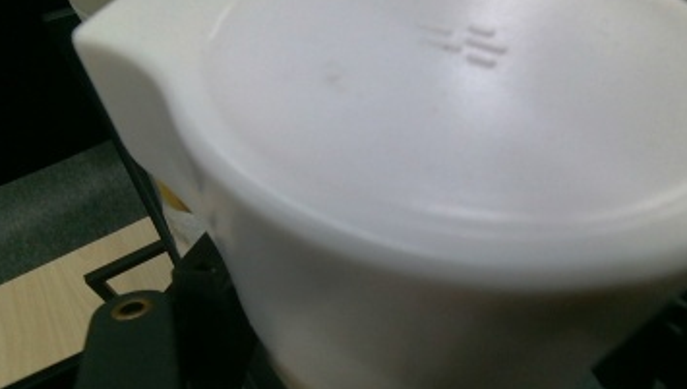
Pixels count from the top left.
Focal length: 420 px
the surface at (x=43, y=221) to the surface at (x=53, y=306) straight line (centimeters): 100
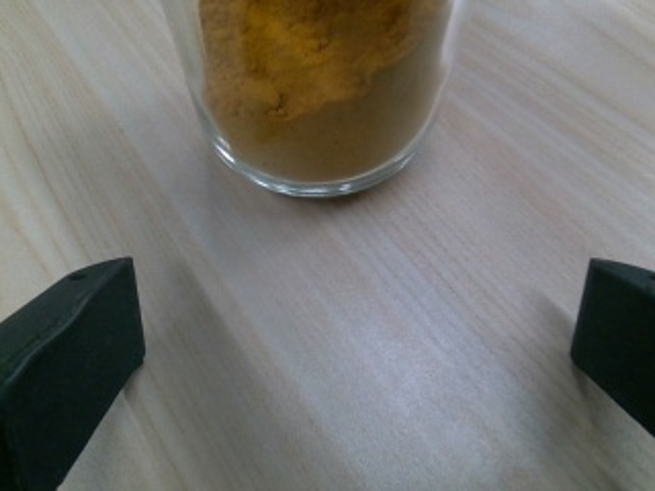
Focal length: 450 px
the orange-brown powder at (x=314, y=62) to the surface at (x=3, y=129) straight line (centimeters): 13
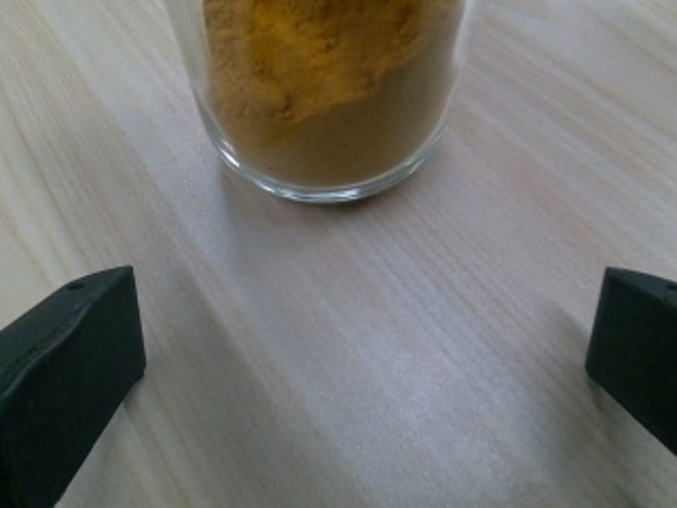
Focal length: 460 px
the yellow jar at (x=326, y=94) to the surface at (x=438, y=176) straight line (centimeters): 6
